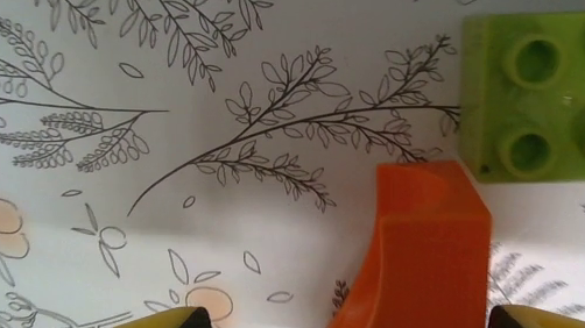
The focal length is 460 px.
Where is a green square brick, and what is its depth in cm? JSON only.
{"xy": [564, 97], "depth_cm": 8.1}
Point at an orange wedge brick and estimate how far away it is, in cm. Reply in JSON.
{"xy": [413, 312], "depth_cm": 8.2}
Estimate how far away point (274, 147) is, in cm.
10.7
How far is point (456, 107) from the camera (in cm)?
10.3
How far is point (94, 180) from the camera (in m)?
0.112
